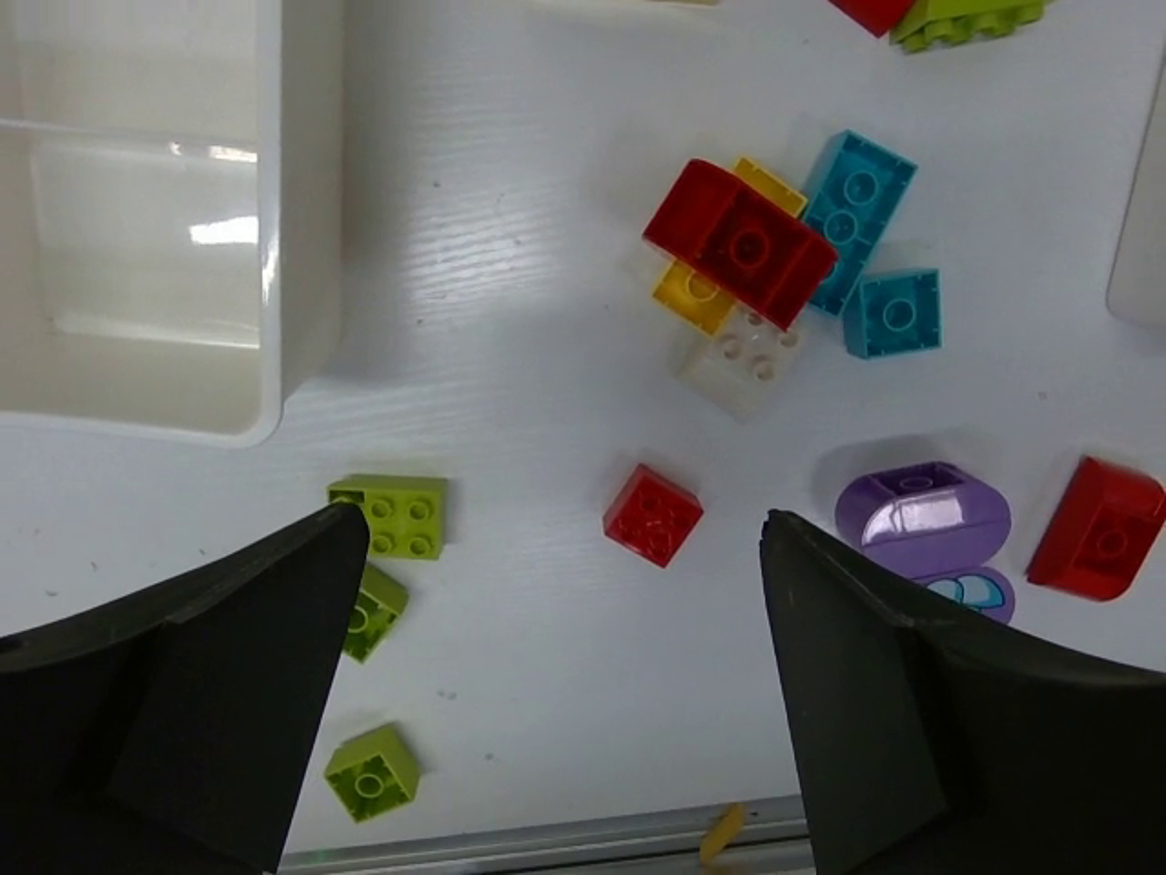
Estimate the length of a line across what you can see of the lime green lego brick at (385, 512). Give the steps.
Physical span ≈ 3.4 cm
Opposite edges: (384, 556), (387, 476)
Span in the image = √((387 − 384)² + (556 − 476)²) = 80 px
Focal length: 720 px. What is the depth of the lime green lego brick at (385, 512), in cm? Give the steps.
Depth = focal length × physical span ÷ span in the image = 720 × 3.4 ÷ 80 = 30.6 cm
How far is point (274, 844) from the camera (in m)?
0.110
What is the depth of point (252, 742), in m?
0.102
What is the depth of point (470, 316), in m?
0.302
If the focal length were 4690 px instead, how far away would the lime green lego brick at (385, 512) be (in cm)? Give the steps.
Depth = focal length × physical span ÷ span in the image = 4690 × 3.4 ÷ 80 = 199.3 cm
